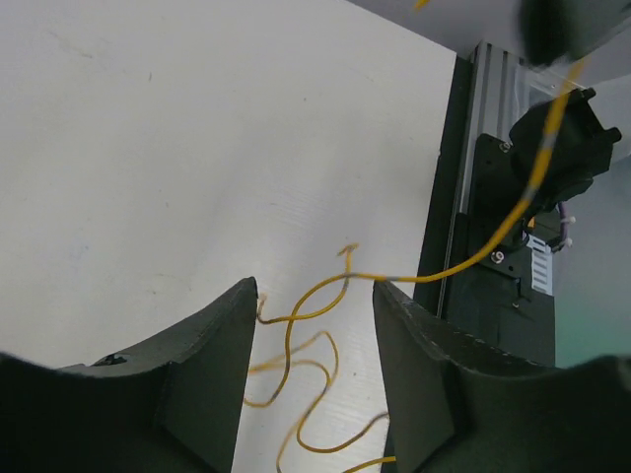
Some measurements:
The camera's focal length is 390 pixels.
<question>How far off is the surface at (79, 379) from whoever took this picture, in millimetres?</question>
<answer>That's 42mm.</answer>
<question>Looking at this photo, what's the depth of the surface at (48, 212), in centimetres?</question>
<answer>Approximately 33.5cm.</answer>
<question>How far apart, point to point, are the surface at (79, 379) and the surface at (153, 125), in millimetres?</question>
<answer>About 408mm.</answer>
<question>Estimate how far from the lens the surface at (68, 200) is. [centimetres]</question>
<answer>Depth: 34.3cm.</answer>
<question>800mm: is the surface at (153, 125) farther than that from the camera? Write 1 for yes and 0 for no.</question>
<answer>0</answer>
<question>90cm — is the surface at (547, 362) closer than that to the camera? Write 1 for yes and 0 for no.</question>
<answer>1</answer>
